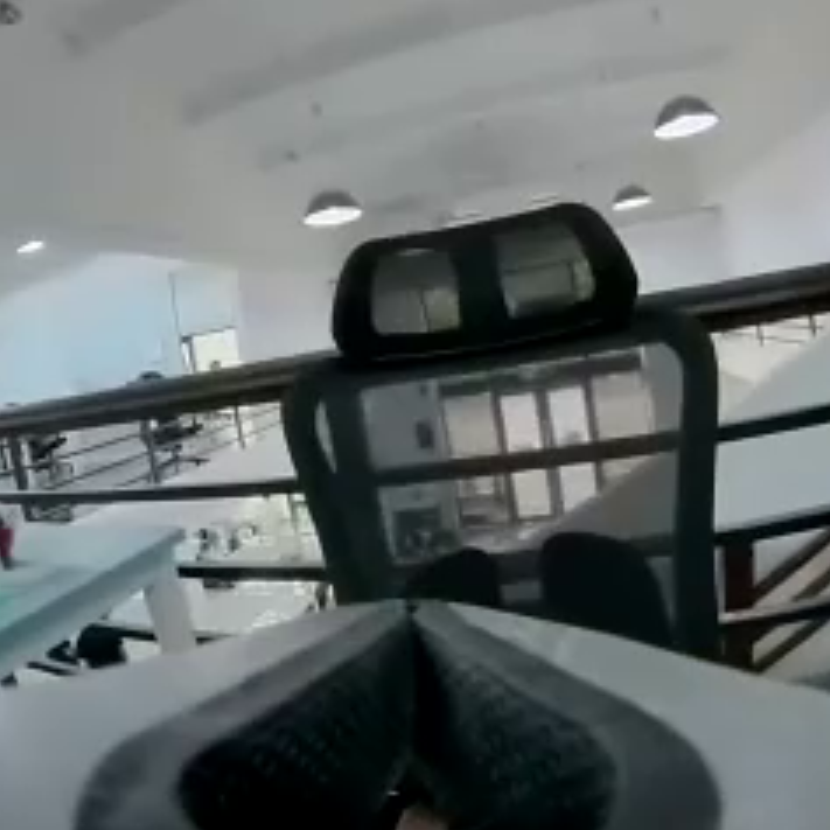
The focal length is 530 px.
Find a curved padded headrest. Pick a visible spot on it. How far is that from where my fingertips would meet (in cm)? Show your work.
Where the fingertips would meet: pixel (374, 595), depth ≈ 10.7 cm
Curved padded headrest: pixel (534, 278), depth ≈ 62.1 cm
Forward = object depth − fingertip depth = 62.1 − 10.7 = 51.4 cm
Right of the fingertips ≈ 16.0 cm
Down from the fingertips ≈ -13.6 cm
Straight-line distance = √(forward² + right² + down²) = √(51.4² + 16.0² + (-13.6)²) = 55.5 cm
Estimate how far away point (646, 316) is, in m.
0.591
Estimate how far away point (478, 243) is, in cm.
65.5
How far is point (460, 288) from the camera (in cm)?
64.3
